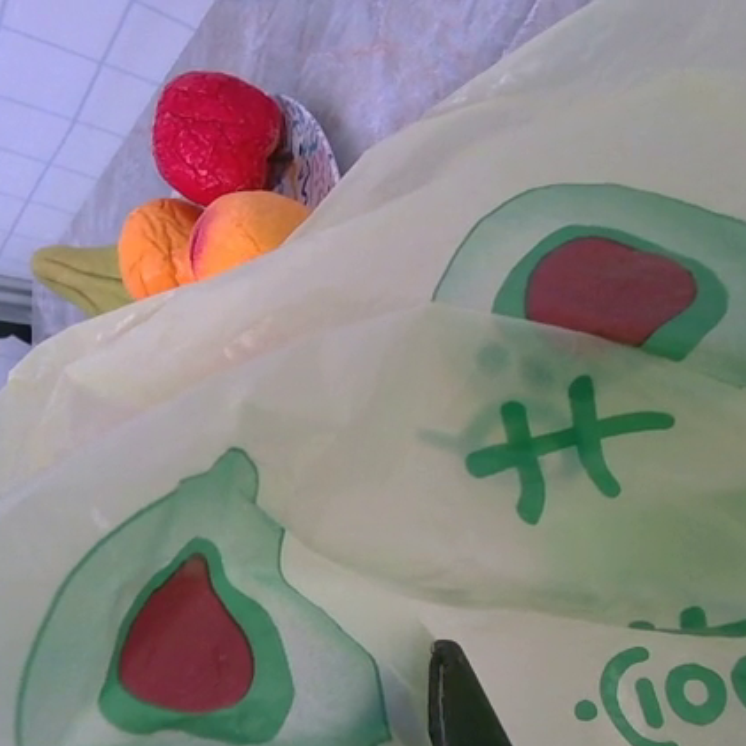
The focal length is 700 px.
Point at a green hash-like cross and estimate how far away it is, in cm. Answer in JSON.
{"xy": [592, 433], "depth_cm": 17.5}
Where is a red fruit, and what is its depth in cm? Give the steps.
Pixel: (218, 128)
Opposite edges: (194, 200), (232, 77)
Apparent size = sqrt((232 - 194)^2 + (200 - 77)^2) = 129 px
Physical size: about 6.2 cm
Depth = focal length * physical size / apparent size = 700 * 6.2 / 129 = 33.6 cm
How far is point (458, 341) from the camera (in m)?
0.177
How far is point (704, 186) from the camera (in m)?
0.186
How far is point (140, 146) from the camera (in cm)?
56.1
